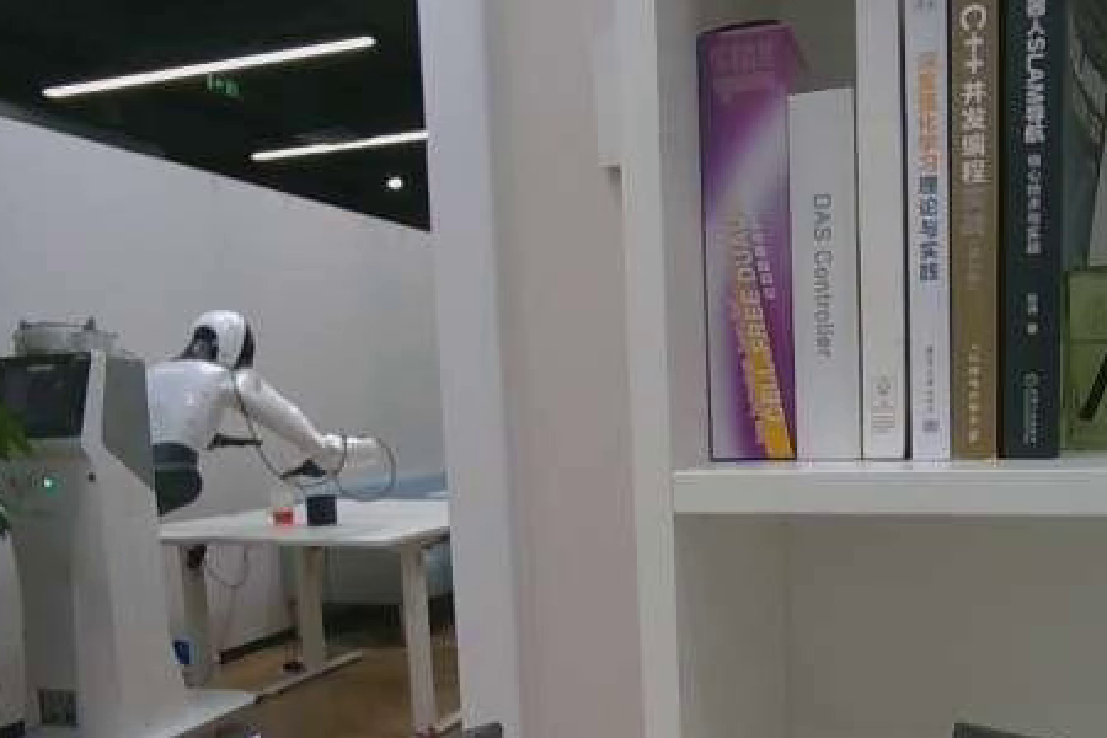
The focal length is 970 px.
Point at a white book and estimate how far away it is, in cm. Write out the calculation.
Position in the image: (820, 131)
Endpoints: (794, 275), (858, 273)
Size in the image = √((858 - 794)² + (275 - 273)²) = 64 px
True size ≈ 3.0 cm
Distance = focal length × true size / size in the image = 970 × 3.0 / 64 = 45.5 cm
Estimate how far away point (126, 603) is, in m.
2.410
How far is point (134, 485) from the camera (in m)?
2.432
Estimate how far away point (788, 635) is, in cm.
66.5
